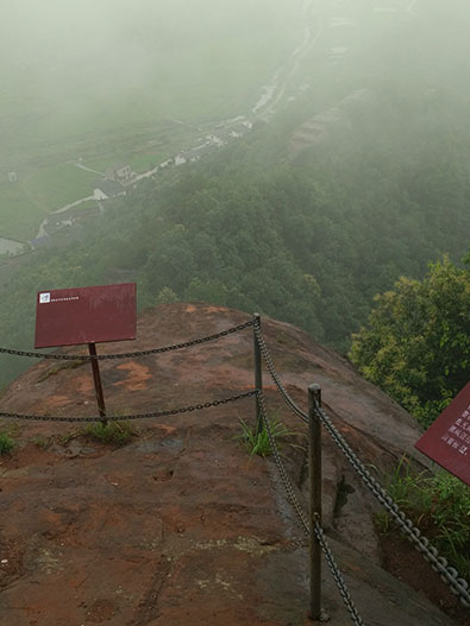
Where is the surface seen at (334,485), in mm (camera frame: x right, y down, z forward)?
(934, 1609, 6280)

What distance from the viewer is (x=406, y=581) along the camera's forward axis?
204 inches

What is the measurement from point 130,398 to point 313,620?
15.5ft

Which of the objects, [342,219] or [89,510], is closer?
[89,510]

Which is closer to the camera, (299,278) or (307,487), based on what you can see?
(307,487)

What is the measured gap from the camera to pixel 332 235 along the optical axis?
41968 millimetres

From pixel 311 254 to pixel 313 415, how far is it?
37.1 meters

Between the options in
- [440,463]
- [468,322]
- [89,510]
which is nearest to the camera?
[440,463]

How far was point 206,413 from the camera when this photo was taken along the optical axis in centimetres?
760

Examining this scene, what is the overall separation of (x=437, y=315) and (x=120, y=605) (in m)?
14.8

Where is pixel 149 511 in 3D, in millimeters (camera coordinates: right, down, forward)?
(-737, 1689, 5654)

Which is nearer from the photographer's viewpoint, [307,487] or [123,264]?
[307,487]

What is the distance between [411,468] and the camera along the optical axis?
7.56m

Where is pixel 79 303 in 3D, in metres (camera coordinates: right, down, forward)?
(-1.68, -0.11, 6.91)

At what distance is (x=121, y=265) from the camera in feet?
125

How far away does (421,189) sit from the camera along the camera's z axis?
52.0 meters

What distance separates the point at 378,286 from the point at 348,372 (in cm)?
2876

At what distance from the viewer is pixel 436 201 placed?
164ft

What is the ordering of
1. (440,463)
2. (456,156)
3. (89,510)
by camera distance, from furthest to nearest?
(456,156) > (89,510) > (440,463)

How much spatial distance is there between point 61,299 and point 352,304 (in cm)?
3099

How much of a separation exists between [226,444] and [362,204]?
43.5 m

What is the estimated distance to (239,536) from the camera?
5.19 meters

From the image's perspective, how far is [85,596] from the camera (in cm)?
463
